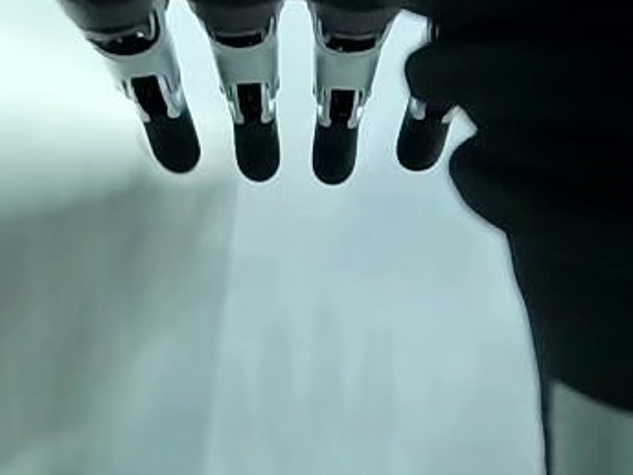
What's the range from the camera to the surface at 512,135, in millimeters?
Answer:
65
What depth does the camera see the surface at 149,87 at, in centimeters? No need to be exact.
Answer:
17
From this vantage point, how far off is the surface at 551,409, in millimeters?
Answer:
82
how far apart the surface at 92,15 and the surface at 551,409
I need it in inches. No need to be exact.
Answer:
5
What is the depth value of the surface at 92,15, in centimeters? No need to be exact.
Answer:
13
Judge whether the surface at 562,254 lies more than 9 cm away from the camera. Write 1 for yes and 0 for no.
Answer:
0
